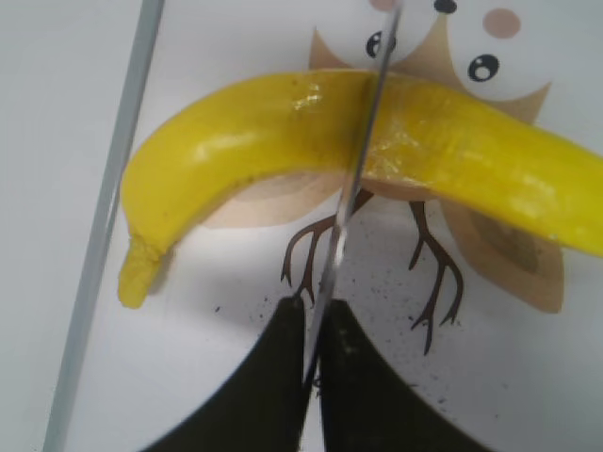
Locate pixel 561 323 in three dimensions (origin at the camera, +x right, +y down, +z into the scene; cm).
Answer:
(8.9, 3.8, 16.2)

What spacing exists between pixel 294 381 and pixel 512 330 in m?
0.11

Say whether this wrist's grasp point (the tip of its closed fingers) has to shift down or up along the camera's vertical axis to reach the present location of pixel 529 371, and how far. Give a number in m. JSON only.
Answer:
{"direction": "down", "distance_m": 0.023}

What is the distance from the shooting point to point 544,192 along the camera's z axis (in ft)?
0.41

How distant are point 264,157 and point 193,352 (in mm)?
79

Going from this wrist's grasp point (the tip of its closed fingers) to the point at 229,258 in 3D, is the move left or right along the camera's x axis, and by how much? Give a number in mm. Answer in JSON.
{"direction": "left", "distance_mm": 28}

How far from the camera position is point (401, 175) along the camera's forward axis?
5.06 inches

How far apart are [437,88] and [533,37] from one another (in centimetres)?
5.8

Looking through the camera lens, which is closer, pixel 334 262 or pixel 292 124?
pixel 292 124

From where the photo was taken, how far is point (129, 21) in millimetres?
158

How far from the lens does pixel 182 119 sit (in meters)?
0.13

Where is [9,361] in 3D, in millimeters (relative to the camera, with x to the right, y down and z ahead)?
(-107, 54, 169)

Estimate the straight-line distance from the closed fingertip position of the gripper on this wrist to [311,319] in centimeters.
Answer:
1.8

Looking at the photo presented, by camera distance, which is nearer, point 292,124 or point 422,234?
point 292,124

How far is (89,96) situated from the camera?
0.16 m

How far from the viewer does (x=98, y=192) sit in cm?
16.1

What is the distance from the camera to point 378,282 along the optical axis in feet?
0.53

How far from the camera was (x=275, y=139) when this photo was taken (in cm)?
12.7

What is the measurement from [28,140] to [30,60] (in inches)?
1.08

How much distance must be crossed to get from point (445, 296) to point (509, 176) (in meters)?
0.05

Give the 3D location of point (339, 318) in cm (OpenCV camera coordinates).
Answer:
(0.8, 2.4, 10.5)

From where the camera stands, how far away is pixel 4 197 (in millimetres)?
166

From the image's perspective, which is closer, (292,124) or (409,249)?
(292,124)

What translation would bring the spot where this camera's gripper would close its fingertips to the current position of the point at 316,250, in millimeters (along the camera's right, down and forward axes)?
(2, -19, 40)

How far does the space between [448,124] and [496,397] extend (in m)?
0.10
